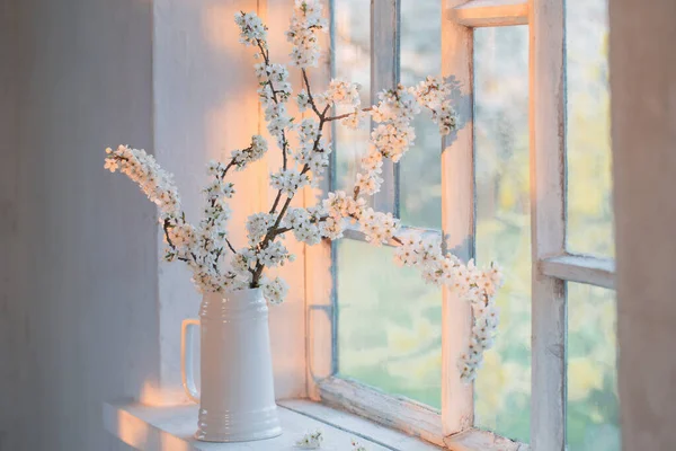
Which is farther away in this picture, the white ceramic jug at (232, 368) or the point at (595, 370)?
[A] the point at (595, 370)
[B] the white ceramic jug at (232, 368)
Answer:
B
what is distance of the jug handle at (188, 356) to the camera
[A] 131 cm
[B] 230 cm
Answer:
B
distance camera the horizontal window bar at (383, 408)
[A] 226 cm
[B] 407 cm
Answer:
A
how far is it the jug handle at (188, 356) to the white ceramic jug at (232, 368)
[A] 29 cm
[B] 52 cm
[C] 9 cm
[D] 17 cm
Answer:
D
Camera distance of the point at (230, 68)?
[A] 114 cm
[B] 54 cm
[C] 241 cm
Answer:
C
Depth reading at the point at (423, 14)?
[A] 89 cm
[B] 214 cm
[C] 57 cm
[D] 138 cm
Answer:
B
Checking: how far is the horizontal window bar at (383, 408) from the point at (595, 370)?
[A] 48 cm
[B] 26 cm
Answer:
A
